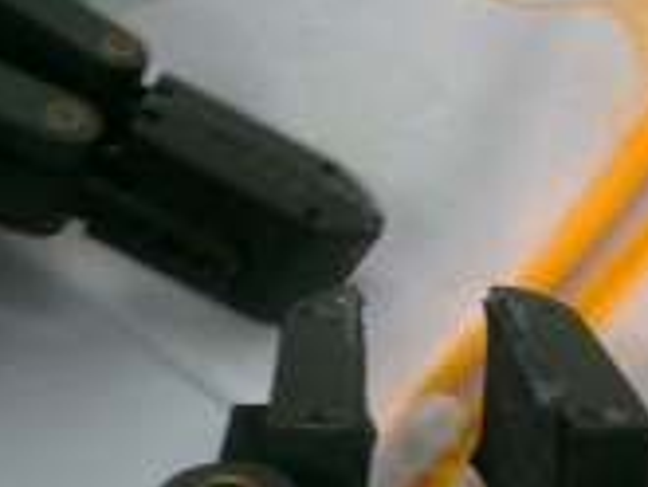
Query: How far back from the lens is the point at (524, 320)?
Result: roughly 3.4 in
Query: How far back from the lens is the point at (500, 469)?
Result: roughly 3.5 in
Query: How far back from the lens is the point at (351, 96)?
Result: roughly 6.8 in
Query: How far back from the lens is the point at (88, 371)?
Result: roughly 5.9 in
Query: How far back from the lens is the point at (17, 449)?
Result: roughly 5.7 in
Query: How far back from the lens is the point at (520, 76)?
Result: roughly 6.4 in
